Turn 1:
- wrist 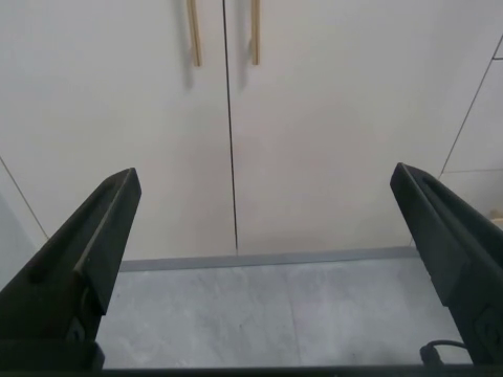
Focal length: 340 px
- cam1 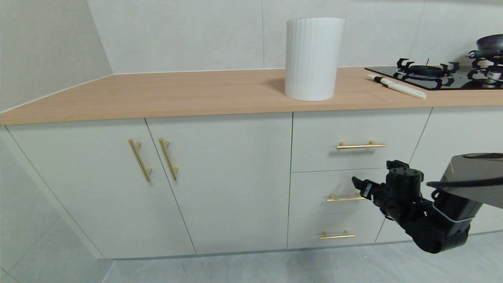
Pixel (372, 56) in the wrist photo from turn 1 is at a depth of 52 centimetres.
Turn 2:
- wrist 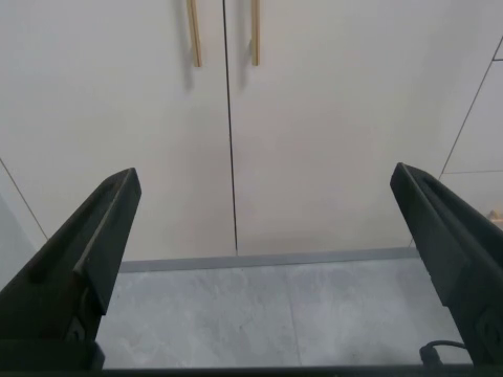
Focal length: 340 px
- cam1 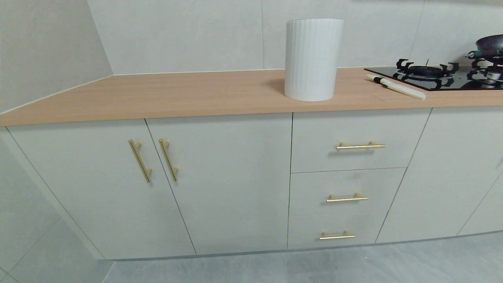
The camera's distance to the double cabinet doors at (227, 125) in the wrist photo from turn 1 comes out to 57 centimetres.
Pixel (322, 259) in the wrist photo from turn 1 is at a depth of 92 centimetres.
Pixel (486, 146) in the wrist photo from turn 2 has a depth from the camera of 66 centimetres.
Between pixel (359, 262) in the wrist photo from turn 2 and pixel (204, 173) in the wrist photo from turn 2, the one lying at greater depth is pixel (359, 262) in the wrist photo from turn 2.
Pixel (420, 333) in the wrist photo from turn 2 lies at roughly 79 centimetres from the camera.
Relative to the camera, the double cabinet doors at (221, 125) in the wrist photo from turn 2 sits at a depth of 57 centimetres.
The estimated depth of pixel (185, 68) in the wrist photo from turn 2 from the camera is 50 centimetres.
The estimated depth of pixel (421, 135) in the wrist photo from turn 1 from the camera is 63 centimetres.
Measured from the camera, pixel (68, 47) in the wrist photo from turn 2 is 46 centimetres away.
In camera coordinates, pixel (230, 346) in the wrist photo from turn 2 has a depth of 77 centimetres.
